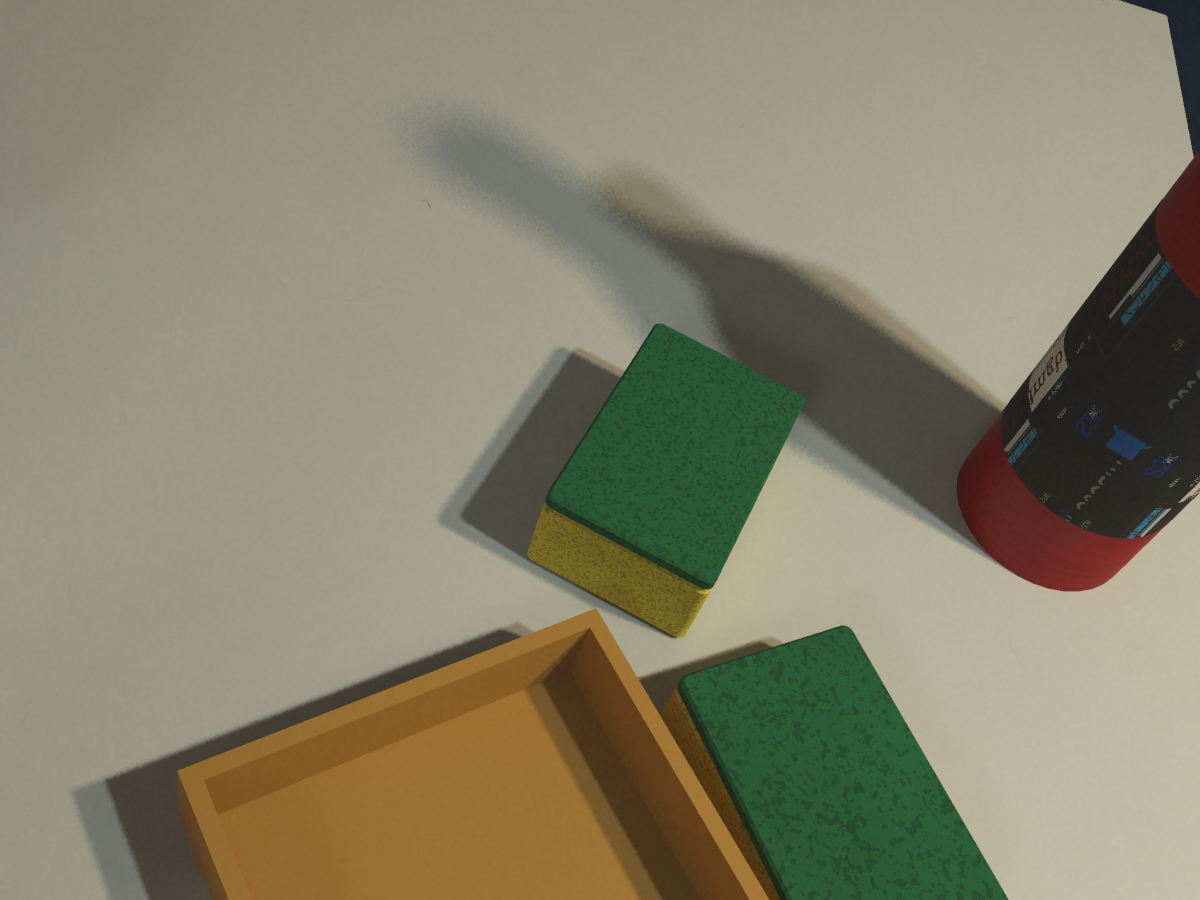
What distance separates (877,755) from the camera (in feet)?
1.424

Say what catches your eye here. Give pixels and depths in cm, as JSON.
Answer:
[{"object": "sponge", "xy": [665, 479], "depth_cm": 46.9}]

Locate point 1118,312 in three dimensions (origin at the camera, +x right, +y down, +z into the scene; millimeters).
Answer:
(176, -47, 452)

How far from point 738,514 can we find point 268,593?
16.4 centimetres

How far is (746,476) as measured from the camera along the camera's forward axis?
1.568 feet

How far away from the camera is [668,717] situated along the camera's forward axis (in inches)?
17.62

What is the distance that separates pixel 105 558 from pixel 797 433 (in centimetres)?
27.3

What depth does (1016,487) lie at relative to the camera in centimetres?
51.2

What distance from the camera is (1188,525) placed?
57.2 cm

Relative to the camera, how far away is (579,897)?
0.411 meters

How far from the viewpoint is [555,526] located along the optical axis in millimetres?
462

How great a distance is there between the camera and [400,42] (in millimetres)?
644

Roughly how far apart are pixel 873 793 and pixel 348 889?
16.6 cm

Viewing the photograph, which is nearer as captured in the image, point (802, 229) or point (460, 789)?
point (460, 789)

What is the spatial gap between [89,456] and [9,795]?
125 mm

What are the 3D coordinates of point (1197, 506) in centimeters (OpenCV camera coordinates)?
(26.1, 2.5, 58.1)

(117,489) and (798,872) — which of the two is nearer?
(798,872)

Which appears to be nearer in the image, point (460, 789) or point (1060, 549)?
point (460, 789)
